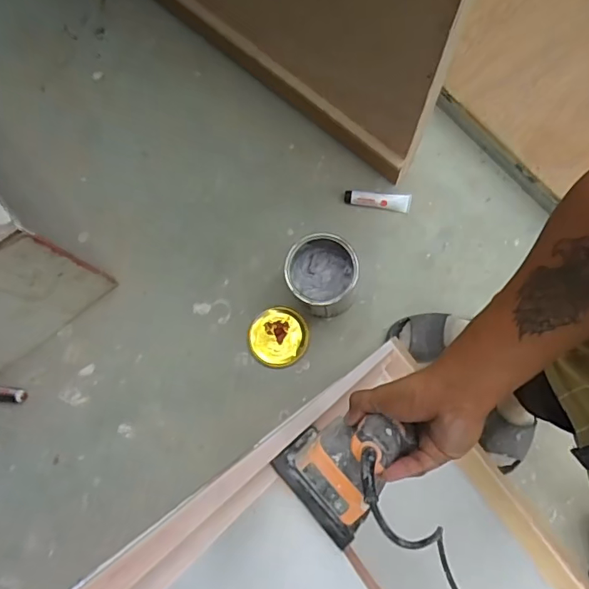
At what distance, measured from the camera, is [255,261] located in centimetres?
130.5

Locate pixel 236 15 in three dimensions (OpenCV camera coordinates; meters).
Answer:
(-0.137, -0.657, 1.156)

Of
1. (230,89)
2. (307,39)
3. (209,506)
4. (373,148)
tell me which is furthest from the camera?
(230,89)

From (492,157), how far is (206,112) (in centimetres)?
79.4

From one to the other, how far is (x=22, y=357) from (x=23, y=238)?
0.453m

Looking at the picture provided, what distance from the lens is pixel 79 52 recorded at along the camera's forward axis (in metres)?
1.449

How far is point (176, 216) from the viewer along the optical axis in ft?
4.311

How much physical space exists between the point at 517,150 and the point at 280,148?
0.634 meters

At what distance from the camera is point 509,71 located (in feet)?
4.092

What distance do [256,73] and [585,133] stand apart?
0.875 meters

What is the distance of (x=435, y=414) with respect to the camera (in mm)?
438

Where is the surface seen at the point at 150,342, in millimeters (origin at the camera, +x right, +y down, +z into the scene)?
(-356, 117, 1260)

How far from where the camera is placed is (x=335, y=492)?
0.498 metres

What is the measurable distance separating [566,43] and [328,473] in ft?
4.233

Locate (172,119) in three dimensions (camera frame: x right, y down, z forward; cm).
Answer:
(-34.2, -49.3, 140.3)

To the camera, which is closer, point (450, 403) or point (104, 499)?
point (450, 403)

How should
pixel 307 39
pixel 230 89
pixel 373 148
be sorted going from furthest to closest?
pixel 230 89 → pixel 373 148 → pixel 307 39

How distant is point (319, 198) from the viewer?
1321mm

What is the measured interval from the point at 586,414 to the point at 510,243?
2.955ft

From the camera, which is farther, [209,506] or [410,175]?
[410,175]

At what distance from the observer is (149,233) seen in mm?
1314

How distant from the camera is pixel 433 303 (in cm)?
128.5

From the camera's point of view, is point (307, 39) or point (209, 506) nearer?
point (209, 506)
